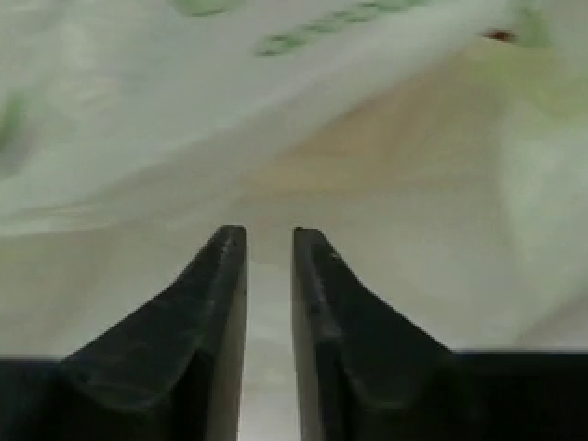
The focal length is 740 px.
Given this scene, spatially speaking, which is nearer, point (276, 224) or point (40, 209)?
point (40, 209)

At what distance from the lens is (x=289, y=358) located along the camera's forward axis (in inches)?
13.81

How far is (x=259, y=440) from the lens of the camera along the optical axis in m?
0.35

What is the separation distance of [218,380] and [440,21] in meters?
0.16

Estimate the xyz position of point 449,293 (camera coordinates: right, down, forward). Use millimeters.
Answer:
(70, 32, 339)

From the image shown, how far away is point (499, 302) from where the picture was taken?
1.092 feet

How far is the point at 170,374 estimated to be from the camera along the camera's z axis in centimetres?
7.7

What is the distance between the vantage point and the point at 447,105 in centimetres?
36.0

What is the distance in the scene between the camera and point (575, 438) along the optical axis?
0.03 m

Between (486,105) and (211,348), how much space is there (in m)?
0.29

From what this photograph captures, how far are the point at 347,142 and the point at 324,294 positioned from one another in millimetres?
269

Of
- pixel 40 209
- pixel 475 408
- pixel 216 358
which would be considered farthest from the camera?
pixel 40 209

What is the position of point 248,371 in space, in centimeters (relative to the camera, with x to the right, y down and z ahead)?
(-2.2, 7.0, 35.4)

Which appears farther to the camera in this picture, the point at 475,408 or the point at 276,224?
the point at 276,224

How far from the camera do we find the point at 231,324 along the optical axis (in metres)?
0.11

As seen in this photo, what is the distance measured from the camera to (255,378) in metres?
0.35

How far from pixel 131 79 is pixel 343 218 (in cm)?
14.1
